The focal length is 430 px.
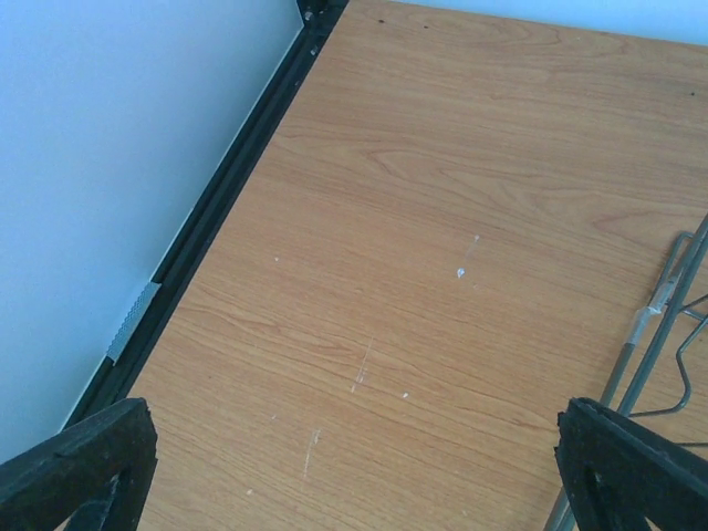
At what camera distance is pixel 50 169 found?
33.1 centimetres

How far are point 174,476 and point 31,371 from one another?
0.531 ft

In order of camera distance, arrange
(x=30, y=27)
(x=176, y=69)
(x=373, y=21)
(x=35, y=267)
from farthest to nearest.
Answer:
(x=373, y=21)
(x=176, y=69)
(x=35, y=267)
(x=30, y=27)

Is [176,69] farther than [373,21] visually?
No

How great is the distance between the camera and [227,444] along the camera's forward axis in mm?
336

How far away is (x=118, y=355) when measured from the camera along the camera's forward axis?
41.0 centimetres

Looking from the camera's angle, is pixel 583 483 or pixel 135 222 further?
pixel 135 222

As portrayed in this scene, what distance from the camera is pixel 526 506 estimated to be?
0.287 metres

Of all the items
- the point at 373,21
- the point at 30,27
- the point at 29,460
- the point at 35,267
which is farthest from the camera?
the point at 373,21

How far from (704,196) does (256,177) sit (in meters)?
0.388

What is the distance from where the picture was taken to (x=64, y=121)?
32.9 cm

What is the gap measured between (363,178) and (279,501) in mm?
278

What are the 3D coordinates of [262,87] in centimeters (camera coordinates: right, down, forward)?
(-10.8, -22.1, 53.2)

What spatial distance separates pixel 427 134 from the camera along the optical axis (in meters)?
0.412

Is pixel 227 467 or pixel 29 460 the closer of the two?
pixel 29 460

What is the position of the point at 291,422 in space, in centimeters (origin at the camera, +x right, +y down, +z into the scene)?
(-4.6, 12.0, 33.4)

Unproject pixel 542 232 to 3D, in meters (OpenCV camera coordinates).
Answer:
(0.158, -0.028, 0.356)

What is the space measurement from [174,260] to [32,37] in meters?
0.222

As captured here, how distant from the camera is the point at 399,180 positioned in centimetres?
39.8

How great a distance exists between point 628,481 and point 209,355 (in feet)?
1.123

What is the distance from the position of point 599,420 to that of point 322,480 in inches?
10.91

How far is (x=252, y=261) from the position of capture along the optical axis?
1.293ft

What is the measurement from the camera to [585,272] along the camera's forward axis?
33.7 centimetres
